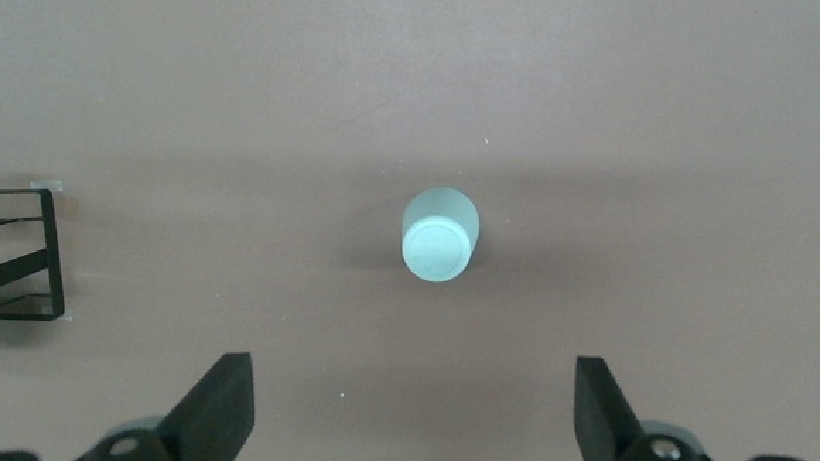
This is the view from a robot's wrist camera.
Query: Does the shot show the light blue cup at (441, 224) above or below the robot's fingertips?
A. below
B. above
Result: B
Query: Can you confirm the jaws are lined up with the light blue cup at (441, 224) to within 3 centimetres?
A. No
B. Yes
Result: B
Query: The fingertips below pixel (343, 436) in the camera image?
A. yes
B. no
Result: B
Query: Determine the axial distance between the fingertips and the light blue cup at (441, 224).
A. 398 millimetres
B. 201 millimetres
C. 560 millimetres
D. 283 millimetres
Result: D
